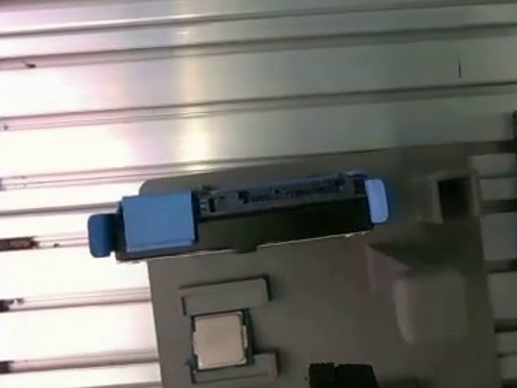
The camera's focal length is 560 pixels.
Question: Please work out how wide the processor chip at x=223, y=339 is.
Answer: 3.3 cm or so.

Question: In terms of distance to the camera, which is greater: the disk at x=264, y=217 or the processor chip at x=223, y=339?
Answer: The processor chip is further away.

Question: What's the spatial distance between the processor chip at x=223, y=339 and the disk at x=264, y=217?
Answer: 16.4 cm or so.

